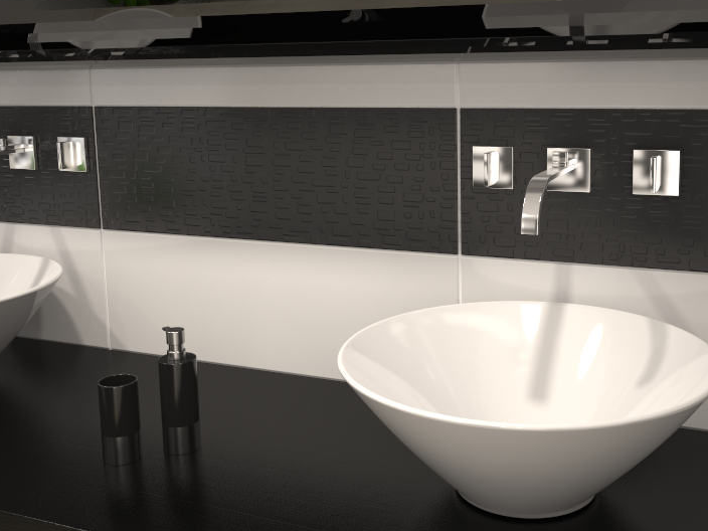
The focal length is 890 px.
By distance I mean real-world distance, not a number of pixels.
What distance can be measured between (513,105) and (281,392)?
72 cm

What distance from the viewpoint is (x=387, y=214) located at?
173cm

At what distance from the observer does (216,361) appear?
1987 mm

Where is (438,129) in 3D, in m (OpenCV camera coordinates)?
(0.16, -0.25, 1.64)

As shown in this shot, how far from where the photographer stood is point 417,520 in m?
1.29

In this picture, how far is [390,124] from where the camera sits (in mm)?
1683

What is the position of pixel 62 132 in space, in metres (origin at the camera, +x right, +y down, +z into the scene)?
(-0.66, -0.30, 2.04)

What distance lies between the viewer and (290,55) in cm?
161

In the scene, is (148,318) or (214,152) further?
(148,318)

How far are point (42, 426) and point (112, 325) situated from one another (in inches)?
17.5

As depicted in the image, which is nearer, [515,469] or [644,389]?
[515,469]

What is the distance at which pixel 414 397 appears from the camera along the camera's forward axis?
1.43 meters

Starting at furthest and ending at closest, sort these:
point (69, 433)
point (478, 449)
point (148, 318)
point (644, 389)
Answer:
point (148, 318), point (69, 433), point (644, 389), point (478, 449)

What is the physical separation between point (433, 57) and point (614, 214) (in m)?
0.42

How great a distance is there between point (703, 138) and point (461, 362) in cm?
55

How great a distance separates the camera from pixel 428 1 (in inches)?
54.0

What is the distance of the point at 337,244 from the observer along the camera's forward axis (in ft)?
5.87

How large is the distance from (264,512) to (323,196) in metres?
0.67

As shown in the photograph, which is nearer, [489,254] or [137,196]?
[489,254]

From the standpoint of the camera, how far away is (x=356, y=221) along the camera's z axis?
1.76 metres

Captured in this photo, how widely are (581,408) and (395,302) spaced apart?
0.45 meters

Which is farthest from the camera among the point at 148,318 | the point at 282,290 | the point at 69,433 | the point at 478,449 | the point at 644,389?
the point at 148,318

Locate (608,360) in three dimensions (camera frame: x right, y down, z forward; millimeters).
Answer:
(423, 158, 1470)
